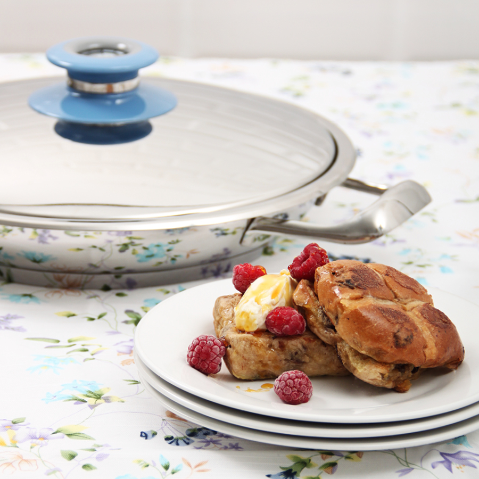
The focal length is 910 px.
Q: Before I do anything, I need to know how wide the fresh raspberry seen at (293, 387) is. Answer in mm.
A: 20
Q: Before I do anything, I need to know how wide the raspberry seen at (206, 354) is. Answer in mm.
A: 20
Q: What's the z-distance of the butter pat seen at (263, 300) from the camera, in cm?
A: 50.6
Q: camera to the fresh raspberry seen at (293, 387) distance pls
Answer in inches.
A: 18.2
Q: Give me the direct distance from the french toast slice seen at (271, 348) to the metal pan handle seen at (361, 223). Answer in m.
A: 0.154
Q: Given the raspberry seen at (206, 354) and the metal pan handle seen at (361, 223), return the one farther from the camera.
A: metal pan handle
